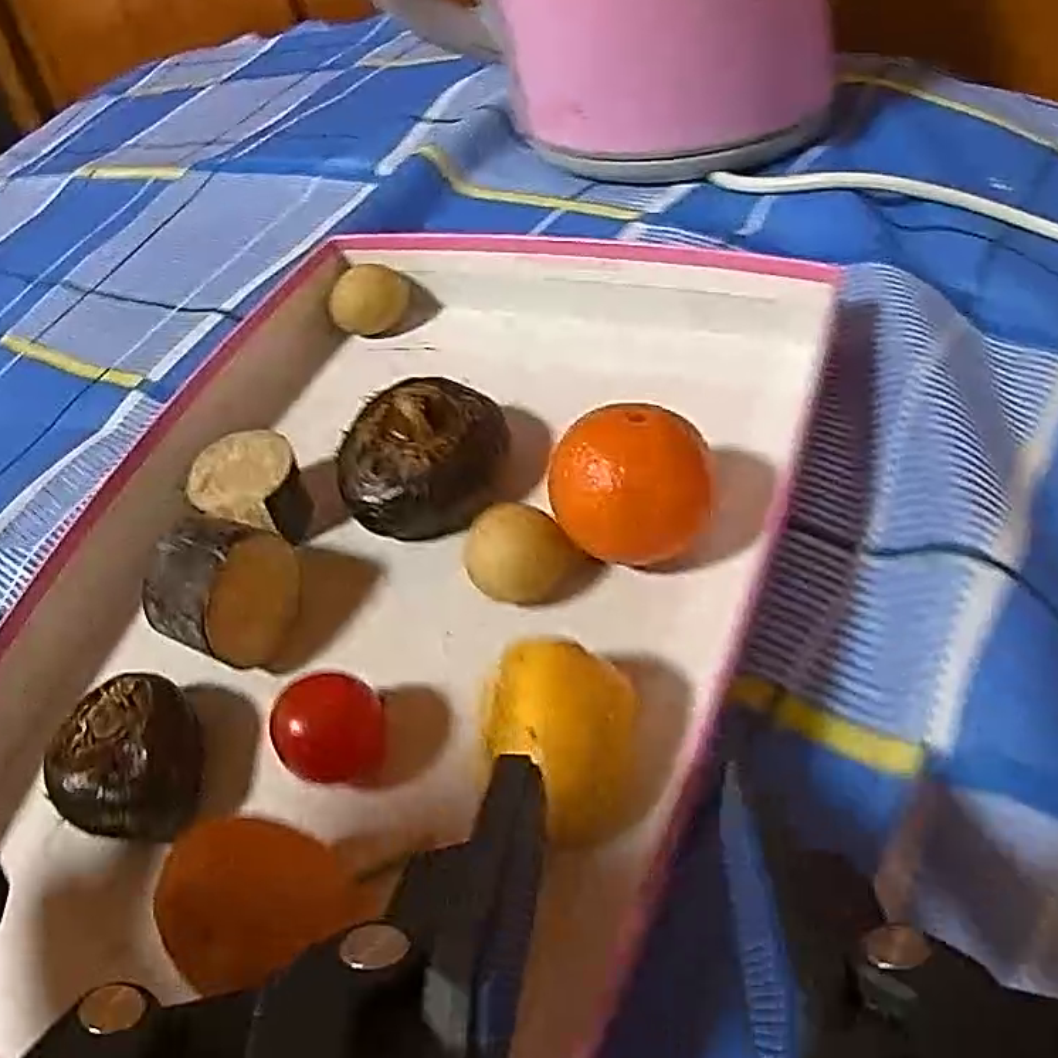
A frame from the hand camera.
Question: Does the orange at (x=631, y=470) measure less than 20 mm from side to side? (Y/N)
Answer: N.

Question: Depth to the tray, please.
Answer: Around 284 mm.

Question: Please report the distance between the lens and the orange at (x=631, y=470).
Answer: Around 196 mm.

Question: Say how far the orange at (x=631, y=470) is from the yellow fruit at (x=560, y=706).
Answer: Around 59 mm.

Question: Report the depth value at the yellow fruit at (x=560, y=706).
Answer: Around 165 mm.

